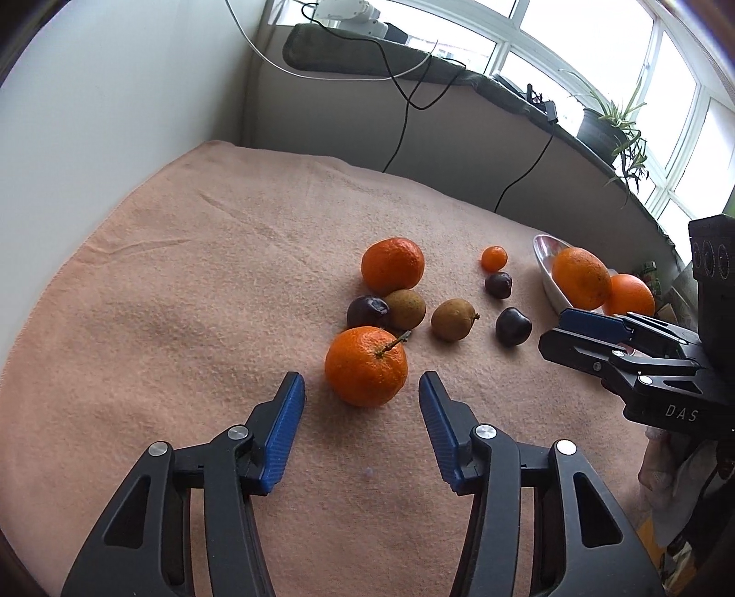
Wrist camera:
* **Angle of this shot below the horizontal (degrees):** 44
